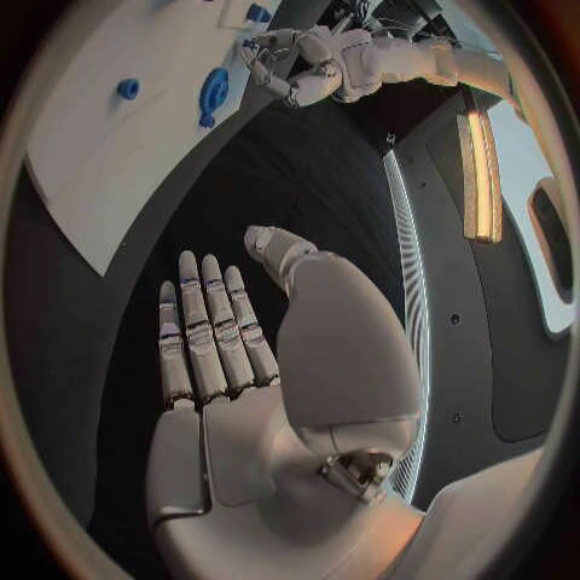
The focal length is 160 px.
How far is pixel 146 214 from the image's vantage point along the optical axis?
7.00 inches

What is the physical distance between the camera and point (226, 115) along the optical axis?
0.255 m

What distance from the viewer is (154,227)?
0.707 feet

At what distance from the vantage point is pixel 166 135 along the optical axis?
5.35 inches

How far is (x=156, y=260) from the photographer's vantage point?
23.7 cm

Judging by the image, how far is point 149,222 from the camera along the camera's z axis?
19.4 cm

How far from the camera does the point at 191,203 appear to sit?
0.964 feet

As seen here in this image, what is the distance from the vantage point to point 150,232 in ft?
0.687
